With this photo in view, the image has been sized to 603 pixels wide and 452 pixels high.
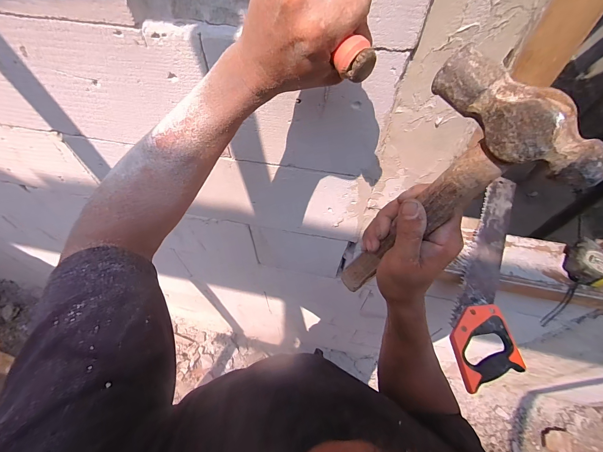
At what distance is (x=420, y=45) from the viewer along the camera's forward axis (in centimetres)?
31.2

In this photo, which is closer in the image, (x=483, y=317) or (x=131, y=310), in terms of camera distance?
(x=131, y=310)

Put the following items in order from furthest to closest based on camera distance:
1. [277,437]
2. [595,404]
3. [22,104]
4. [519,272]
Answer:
[595,404] > [519,272] > [22,104] > [277,437]

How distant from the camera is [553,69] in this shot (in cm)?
29.3

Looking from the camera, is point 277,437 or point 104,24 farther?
point 104,24

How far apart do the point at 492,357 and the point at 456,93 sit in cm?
52.7

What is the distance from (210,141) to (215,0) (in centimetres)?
18.5

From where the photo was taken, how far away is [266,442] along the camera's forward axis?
0.664ft

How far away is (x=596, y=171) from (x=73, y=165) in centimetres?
78.9

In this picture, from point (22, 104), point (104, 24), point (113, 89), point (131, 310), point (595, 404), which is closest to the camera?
point (131, 310)

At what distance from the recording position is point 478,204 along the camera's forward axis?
72.0cm

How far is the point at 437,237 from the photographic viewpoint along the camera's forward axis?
254 millimetres

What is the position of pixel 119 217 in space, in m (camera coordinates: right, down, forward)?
(-0.175, -0.009, 0.277)

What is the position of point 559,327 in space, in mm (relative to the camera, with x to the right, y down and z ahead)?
(677, 267, 753)

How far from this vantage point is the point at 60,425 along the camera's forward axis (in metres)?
0.164

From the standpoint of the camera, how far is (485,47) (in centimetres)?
30.1

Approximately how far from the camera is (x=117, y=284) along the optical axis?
0.250m

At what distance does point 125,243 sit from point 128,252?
1.1cm

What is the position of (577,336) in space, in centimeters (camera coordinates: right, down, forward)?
(73.6, 29.4, 76.5)

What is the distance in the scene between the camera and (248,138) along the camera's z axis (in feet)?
1.517

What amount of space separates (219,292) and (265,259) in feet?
1.319

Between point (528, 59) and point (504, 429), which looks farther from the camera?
point (504, 429)

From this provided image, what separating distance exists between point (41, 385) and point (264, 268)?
2.121 feet
